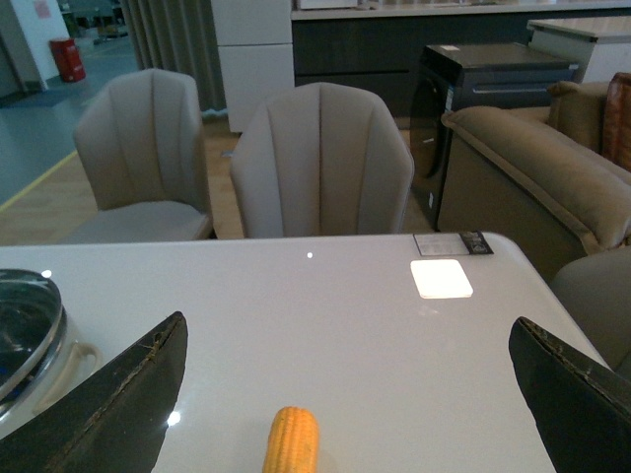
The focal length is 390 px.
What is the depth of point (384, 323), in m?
0.590
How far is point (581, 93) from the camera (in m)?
1.375
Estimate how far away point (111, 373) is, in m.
0.075
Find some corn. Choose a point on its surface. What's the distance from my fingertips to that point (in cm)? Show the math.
Where the fingertips would meet: at (346, 329), depth ≈ 10.0 cm
Corn: at (292, 442), depth ≈ 36.3 cm
Ahead = object depth − fingertip depth = 36.3 − 10.0 = 26.3 cm
Right of the fingertips ≈ -3.0 cm
Down from the fingertips ≈ 16.5 cm
Distance = √(ahead² + right² + down²) = √(26.3² + (-3.0)² + 16.5²) = 31.2 cm
